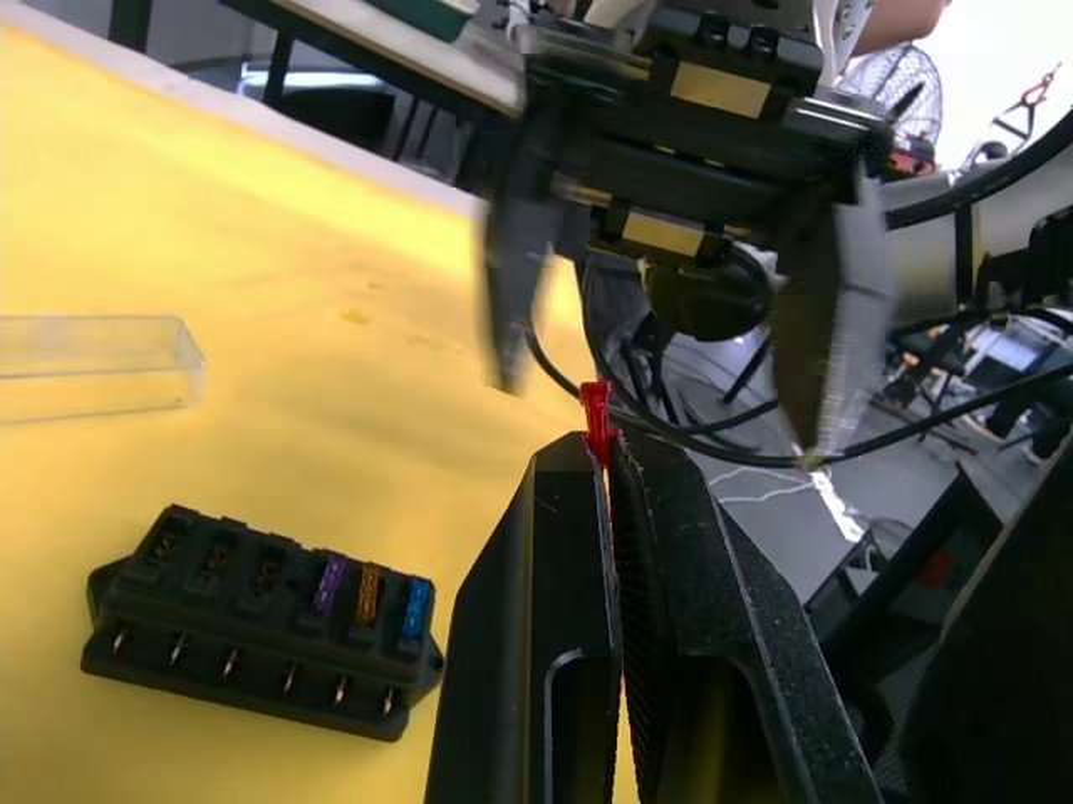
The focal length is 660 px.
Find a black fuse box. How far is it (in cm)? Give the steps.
Pixel: (260, 622)
Edge pixels: (246, 708), (285, 538)
Size in the image = √((285 - 246)² + (708 - 538)²) = 174 px
Real size ≈ 4.8 cm
Depth = focal length × real size / size in the image = 660 × 4.8 / 174 = 18.2 cm
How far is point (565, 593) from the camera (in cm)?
6.2
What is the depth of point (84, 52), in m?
0.586
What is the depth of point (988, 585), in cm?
25.9
